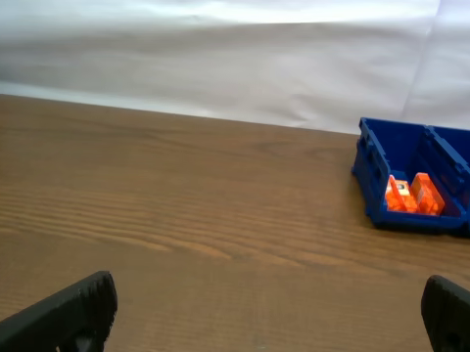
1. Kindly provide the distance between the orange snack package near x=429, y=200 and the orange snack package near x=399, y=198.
3.3 cm
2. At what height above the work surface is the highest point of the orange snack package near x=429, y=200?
4.4 cm
